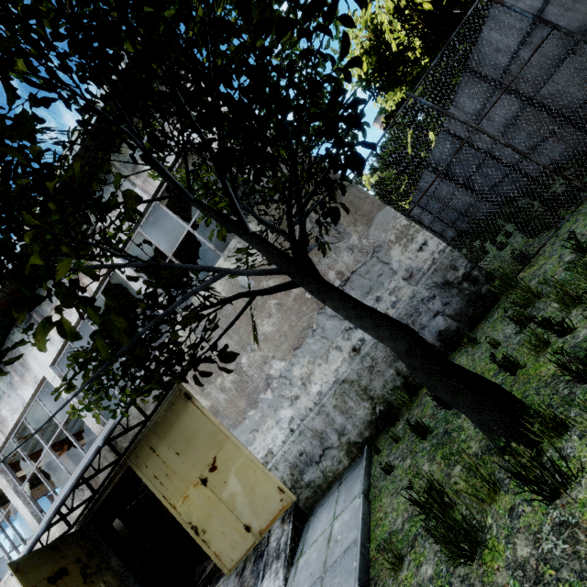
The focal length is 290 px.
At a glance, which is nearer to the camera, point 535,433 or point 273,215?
point 535,433

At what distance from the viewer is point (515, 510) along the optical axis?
2371mm

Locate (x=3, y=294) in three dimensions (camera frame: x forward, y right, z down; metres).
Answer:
(8.49, -8.40, 0.04)

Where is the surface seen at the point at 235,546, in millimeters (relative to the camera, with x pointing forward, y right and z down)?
(7152, -1419, 6158)

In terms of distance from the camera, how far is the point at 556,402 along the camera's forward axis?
2.77 metres

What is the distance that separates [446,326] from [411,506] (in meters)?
3.45

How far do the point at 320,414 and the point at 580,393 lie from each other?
15.8ft

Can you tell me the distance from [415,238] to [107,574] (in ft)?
38.3

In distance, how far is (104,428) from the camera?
7668 millimetres

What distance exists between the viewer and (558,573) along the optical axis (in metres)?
1.83

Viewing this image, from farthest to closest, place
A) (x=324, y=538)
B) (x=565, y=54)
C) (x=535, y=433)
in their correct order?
(x=565, y=54) > (x=324, y=538) > (x=535, y=433)

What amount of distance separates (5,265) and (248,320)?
4.53m

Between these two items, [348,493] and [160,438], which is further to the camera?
[160,438]

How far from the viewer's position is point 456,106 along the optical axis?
916 centimetres

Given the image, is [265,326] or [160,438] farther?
[160,438]

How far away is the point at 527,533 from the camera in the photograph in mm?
2156

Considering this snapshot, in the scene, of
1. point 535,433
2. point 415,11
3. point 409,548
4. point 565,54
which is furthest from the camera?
point 415,11

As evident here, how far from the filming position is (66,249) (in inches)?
82.8

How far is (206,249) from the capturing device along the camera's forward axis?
50.4 ft

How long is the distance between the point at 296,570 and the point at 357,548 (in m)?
2.33

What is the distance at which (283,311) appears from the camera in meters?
6.84

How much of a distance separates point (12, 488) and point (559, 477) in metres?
13.8

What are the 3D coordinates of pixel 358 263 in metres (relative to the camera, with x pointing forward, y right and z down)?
(6.38, 1.41, -0.65)
